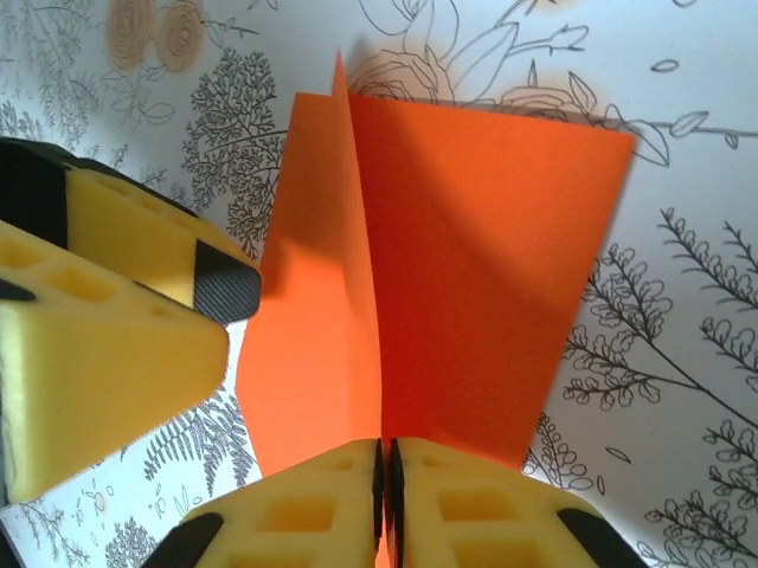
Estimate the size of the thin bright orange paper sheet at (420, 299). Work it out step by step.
Physical span ≈ 8.6 cm
Edges: (387, 436), (467, 110)
Span in pixels = √((467 − 387)² + (436 − 110)²) = 336 px
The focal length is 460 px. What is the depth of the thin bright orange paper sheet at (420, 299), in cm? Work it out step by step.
Depth = focal length × physical span / span in pixels = 460 × 8.6 / 336 = 11.8 cm
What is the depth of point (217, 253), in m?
0.136
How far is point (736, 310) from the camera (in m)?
0.083
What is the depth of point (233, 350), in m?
0.164
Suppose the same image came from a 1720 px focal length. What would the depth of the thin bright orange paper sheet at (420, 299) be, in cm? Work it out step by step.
Depth = focal length × physical span / span in pixels = 1720 × 8.6 / 336 = 44.0 cm
